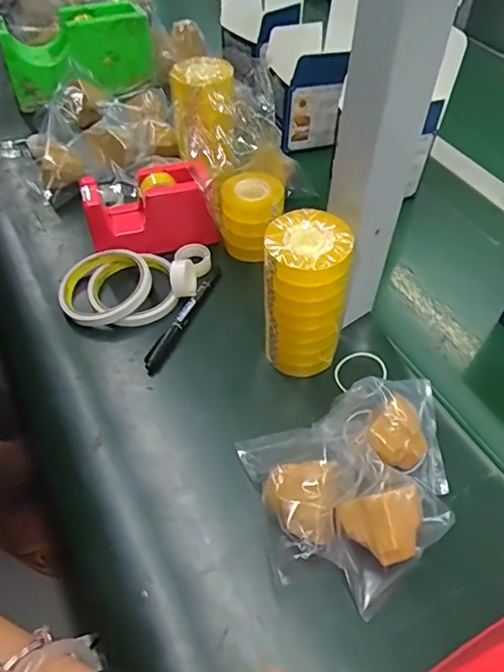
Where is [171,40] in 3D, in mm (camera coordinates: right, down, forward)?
(-110, -405, 706)

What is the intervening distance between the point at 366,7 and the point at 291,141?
36.2 cm

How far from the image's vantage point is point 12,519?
961 millimetres

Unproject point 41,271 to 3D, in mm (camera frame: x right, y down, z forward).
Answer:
(-210, -64, 515)

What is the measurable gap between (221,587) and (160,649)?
0.172 feet

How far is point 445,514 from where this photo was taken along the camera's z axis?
0.379 meters

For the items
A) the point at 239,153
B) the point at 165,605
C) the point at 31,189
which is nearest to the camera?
the point at 165,605

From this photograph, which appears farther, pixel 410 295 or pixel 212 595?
pixel 410 295

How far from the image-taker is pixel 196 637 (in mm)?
335

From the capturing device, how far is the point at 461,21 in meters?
0.738

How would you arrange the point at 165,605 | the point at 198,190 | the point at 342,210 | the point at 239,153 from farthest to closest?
1. the point at 198,190
2. the point at 239,153
3. the point at 342,210
4. the point at 165,605

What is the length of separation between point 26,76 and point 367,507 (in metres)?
0.662

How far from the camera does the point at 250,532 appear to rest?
0.374 metres

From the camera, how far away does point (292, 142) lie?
0.646 metres

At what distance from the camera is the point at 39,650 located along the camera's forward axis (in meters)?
0.285

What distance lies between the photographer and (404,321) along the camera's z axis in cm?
51.2

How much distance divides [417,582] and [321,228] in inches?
10.15

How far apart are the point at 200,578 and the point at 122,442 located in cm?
12.0

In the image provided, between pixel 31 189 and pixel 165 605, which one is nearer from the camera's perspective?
pixel 165 605

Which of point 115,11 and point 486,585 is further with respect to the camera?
point 115,11

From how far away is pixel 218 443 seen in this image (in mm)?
426

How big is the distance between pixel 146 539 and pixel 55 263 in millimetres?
290

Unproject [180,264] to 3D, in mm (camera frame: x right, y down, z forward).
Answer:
(-68, -68, 488)
